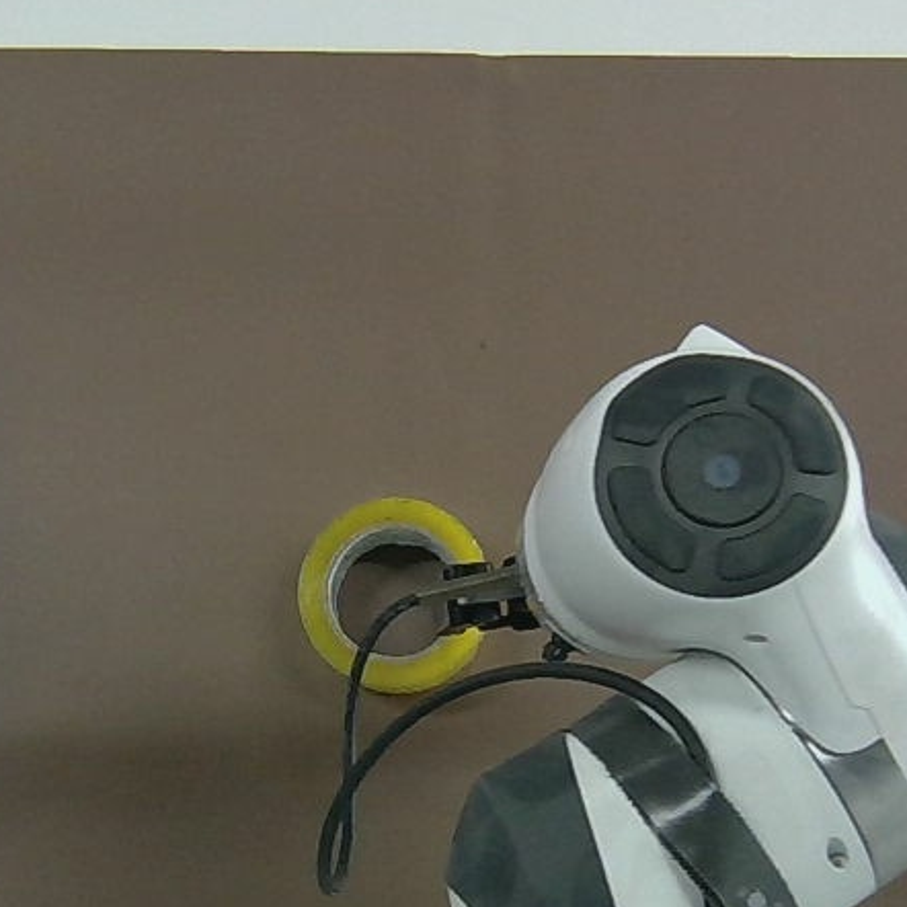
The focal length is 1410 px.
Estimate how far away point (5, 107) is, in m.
0.892
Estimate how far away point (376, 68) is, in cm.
89.4
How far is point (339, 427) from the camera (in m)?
0.876
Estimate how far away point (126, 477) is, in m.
0.874
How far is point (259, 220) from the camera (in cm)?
88.6
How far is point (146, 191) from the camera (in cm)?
88.8
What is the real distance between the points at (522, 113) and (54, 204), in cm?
30.2
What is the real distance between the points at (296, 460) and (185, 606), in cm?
11.3
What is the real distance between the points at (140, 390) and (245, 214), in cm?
13.1
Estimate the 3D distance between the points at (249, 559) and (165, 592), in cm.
5.5
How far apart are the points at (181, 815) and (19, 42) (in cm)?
50.4
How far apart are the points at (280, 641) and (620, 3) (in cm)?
46.8
